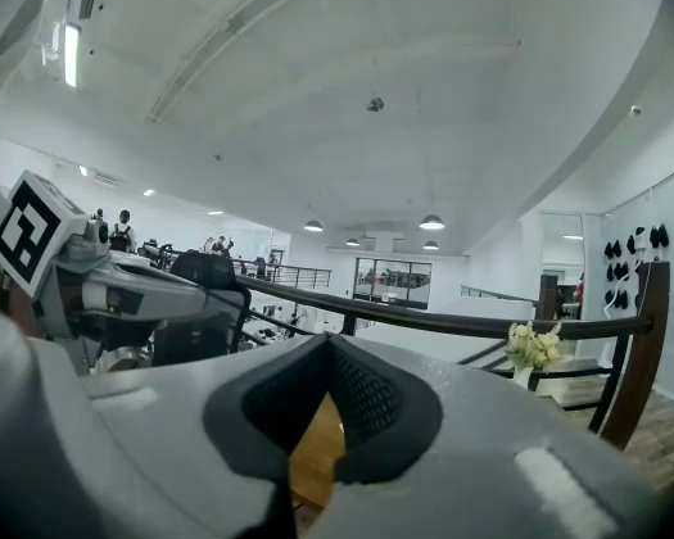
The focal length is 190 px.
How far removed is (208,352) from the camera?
34.47 inches

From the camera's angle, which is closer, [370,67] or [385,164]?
[370,67]

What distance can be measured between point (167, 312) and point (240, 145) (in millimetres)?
4373

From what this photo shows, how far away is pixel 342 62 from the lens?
157.5 cm

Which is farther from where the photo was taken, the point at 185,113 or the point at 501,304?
the point at 185,113

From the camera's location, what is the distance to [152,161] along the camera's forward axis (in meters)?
2.684

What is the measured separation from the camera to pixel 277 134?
291.0 centimetres

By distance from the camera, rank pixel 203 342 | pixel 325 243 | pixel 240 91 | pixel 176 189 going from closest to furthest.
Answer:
1. pixel 203 342
2. pixel 240 91
3. pixel 176 189
4. pixel 325 243

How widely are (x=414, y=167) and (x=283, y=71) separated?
292.1 centimetres

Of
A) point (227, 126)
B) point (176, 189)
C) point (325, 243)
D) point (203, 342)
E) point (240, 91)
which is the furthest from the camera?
point (325, 243)

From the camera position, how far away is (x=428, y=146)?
2850mm

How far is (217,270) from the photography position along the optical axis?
0.935 m

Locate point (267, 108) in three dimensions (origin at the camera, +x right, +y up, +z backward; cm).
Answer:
(-109.0, 252.5, -233.2)

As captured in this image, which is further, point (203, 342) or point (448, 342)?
point (448, 342)

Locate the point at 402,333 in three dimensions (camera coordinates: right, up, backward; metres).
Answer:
(0.730, -0.721, -2.120)

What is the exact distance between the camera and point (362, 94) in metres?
2.031

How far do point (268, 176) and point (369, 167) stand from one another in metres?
2.381

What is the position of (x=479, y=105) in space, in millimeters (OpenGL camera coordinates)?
(2074, 2213, -1815)

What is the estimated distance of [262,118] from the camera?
253.8 cm

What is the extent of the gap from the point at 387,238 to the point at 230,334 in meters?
5.887

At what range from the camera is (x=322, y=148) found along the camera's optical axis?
323.7 centimetres

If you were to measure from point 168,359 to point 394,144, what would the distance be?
12.859 ft

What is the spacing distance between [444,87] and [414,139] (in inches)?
41.67
